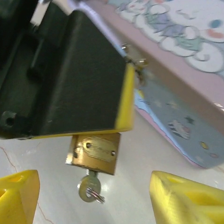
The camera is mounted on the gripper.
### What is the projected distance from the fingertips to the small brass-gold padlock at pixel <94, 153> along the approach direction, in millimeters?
10 millimeters

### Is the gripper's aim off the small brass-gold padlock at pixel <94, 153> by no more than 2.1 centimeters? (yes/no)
yes

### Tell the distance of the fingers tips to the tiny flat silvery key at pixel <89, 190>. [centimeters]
1.2 centimeters

